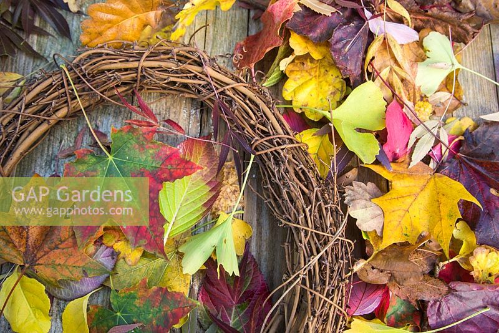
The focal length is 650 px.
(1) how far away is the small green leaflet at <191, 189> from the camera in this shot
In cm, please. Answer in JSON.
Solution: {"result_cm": 52.6}
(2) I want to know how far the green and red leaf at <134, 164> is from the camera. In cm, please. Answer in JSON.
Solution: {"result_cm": 50.0}
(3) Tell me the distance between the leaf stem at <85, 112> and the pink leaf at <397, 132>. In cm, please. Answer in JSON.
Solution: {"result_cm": 26.1}
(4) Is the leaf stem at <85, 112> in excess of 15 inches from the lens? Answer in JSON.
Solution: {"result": true}
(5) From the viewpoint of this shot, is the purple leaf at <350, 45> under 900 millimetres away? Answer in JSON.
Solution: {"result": true}
